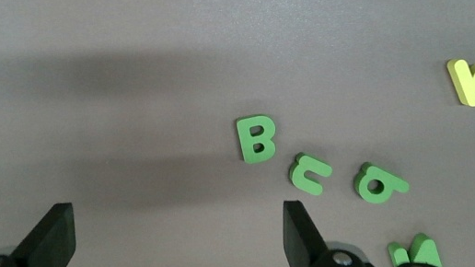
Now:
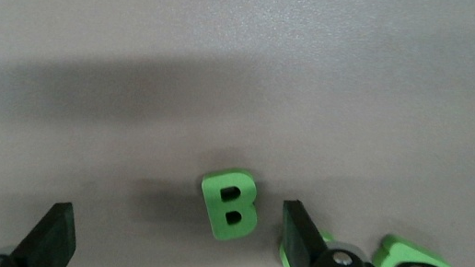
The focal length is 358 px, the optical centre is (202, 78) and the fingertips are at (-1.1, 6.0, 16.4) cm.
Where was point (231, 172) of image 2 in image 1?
[258, 116]
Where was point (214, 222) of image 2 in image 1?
[245, 150]
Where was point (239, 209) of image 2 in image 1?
[263, 142]
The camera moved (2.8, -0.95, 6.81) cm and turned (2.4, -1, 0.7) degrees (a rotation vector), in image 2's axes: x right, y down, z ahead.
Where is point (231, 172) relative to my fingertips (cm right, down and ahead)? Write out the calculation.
In image 1: (258, 116)
Lens distortion: small
Corrected for the turn = (258, 116) rotated by (-2.4, 1, -0.7) degrees = (265, 131)
Parallax in y = 131 - 172 = -41 px
Pixels from centre = 131 - 78 = 53 px
Depth = (focal length × move down - pixels from centre × move ahead) / parallax = (358 × (-0.95) - 53 × 6.81) / (-41) = (-340.1 - 360.93) / (-41) = -701.03 / (-41) = 17.1 cm
Right of the camera = (x - centre x) × depth / focal length = (231 - 202) × 17.1 / 358 = 1.4 cm
Down from the camera = (y - centre y) × depth / focal length = (172 - 78) × 17.1 / 358 = 4.5 cm
From the fingertips = (right, down, depth) - fingertips = (1.4, 4.5, 17.1) - (-1.1, 6.0, 16.4) = (2.5, -1.5, 0.7) cm
Between the fingers? maybe
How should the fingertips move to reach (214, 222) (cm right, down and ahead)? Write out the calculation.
In image 1: (245, 150)
Lens distortion: small
Corrected for the turn = (245, 150) rotated by (-2.4, 1, -0.7) degrees = (253, 165)
Parallax in y = 165 - 222 = -57 px
Pixels from centre = 165 - 78 = 87 px
Depth = (focal length × move down - pixels from centre × move ahead) / parallax = (358 × (-0.95) - 87 × 6.81) / (-57) = (-340.1 - 592.47) / (-57) = -932.57 / (-57) = 16.4 cm
Right of the camera = (x - centre x) × depth / focal length = (214 - 202) × 16.4 / 358 = 0.5 cm
Down from the camera = (y - centre y) × depth / focal length = (222 - 78) × 16.4 / 358 = 6.6 cm
From the fingertips = (right, down, depth) - fingertips = (0.5, 6.6, 16.4) - (-1.1, 6.0, 16.4) = (1.6, 0.6, 0.0) cm
Between the fingers? yes
